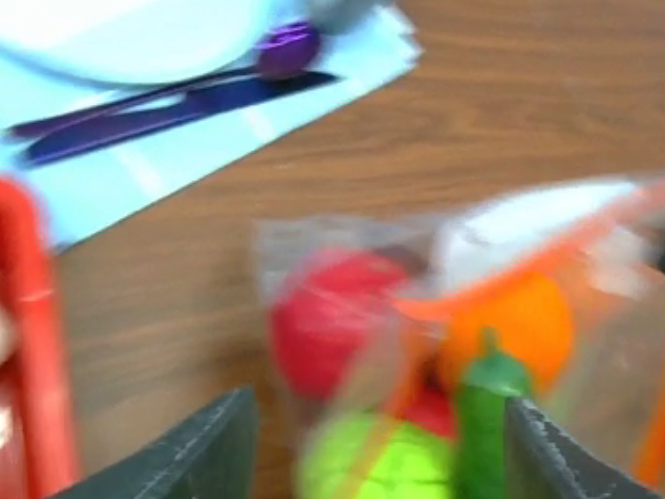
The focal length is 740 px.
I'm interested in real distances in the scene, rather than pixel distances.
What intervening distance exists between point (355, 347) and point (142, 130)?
0.721 feet

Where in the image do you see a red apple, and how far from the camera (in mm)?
(332, 328), 315 mm

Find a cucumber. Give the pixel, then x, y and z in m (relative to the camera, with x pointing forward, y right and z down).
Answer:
[485, 437], at (0.274, 0.059, 0.072)

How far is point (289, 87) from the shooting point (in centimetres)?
50.5

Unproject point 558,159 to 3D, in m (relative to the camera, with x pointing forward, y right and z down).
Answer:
(0.581, 0.183, -0.073)

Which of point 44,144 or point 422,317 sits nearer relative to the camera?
point 422,317

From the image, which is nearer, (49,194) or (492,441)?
(492,441)

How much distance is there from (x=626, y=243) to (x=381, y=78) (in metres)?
0.342

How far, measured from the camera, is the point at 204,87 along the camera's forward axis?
1.571 feet

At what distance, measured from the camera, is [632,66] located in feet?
2.171

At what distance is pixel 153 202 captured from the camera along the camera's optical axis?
44.1 centimetres

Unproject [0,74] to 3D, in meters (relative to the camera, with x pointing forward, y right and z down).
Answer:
(0.434, -0.182, -0.096)

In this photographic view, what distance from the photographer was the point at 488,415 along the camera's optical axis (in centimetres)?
26.8

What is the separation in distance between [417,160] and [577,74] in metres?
0.204

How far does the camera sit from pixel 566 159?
584 mm

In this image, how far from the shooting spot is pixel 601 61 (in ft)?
2.124

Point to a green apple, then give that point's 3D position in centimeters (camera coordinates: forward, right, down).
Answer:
[383,494], at (28.0, 2.0, 9.5)

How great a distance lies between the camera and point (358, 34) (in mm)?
544

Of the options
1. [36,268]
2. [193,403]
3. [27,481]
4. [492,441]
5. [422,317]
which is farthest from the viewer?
[193,403]

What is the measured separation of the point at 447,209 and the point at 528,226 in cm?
27.3
